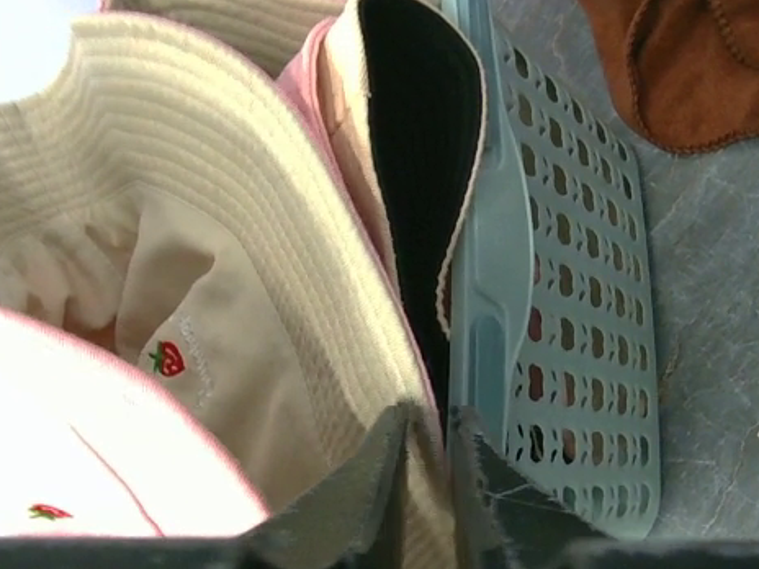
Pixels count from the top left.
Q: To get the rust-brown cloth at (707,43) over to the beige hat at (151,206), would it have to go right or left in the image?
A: Left
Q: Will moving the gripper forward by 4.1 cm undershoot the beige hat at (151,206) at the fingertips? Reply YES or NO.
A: YES
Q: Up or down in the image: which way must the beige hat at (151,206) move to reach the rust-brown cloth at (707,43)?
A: Up
